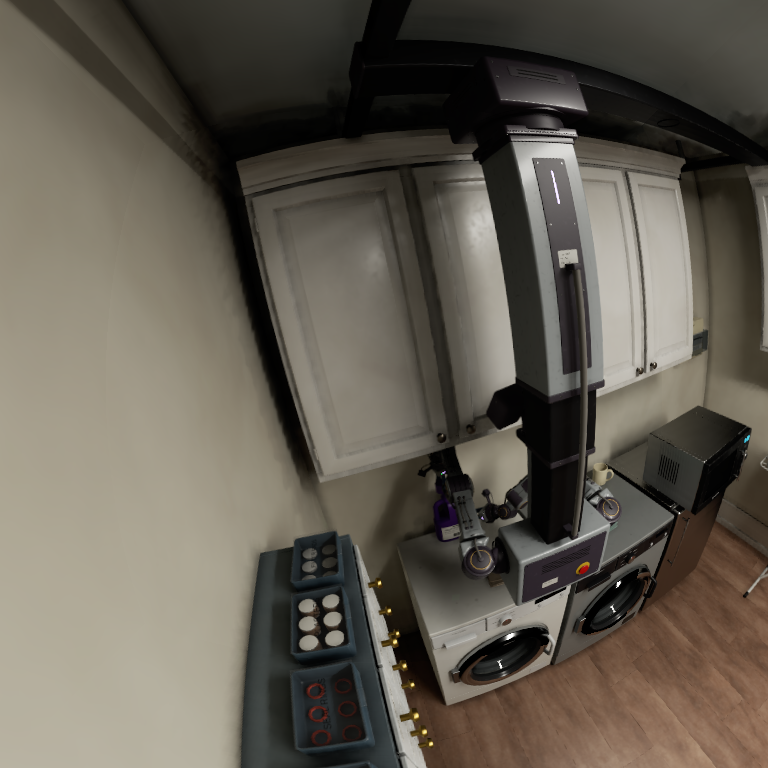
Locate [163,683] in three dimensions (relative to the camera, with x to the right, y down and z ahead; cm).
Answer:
(-18.9, 25.7, 18.3)

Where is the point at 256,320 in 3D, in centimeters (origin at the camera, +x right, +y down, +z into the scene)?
(-42.2, -21.0, 111.0)

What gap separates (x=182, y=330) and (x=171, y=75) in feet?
1.957

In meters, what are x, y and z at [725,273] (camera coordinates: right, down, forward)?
(2.195, -0.710, 1.439)

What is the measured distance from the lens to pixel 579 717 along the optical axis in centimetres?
99.0

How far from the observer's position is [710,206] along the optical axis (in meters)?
1.371

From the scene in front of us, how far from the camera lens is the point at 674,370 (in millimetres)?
1698

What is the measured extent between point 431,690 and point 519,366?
1.823m

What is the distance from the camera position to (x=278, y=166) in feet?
2.600

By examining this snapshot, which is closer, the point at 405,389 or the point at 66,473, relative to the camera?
the point at 66,473

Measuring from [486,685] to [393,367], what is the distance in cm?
165.5

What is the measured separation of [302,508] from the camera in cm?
107.4

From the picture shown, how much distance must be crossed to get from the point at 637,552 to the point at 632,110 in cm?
163.8

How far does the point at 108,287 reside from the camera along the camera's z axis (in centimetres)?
28.8

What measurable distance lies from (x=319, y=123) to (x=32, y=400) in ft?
3.903

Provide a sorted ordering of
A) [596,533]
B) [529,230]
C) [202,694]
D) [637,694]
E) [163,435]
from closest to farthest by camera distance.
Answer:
[202,694], [163,435], [529,230], [596,533], [637,694]

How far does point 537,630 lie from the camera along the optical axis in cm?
112.0

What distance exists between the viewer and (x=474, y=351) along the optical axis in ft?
3.415

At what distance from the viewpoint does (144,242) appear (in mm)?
381

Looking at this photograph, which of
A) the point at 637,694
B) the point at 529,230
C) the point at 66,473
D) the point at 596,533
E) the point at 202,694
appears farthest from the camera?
the point at 637,694

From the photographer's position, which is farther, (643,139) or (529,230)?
(643,139)

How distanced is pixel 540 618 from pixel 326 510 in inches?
41.29
